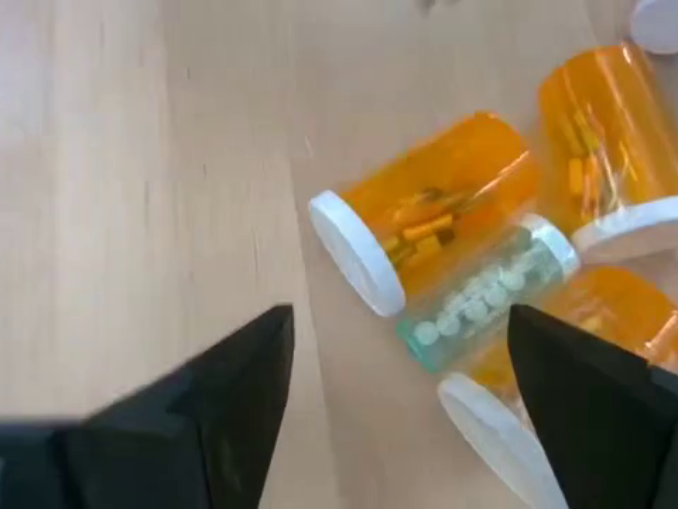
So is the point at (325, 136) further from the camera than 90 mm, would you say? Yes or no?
Yes.
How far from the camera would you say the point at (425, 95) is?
193 mm.
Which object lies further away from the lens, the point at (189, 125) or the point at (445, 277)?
The point at (189, 125).
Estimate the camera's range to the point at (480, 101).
190 mm.
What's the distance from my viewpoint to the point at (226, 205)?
183 mm.
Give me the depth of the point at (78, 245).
182 mm.
